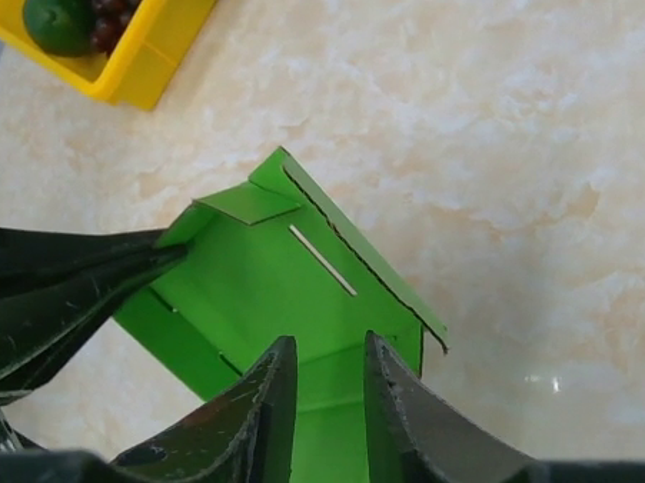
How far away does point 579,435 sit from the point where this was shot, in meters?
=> Approx. 0.280 m
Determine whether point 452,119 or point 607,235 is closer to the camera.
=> Point 607,235
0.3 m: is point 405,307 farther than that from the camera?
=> Nope
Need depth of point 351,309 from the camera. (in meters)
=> Approx. 0.217 m
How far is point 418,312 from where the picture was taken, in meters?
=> Approx. 0.200 m
